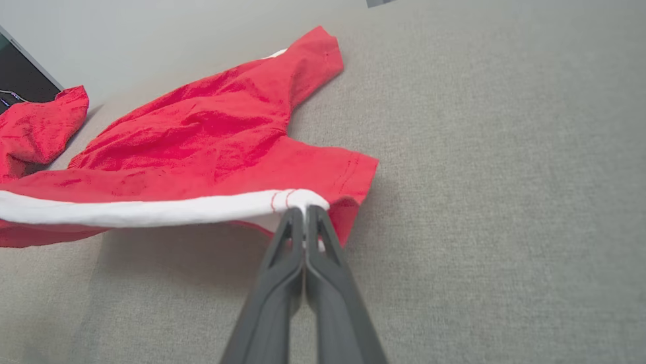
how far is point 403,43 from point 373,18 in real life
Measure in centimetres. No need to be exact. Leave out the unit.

10

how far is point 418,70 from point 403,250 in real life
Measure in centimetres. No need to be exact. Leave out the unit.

19

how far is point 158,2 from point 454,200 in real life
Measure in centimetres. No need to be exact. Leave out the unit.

82

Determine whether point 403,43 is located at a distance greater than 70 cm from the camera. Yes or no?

no

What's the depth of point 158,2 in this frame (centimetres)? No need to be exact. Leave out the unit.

73

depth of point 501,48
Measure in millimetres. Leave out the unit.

298

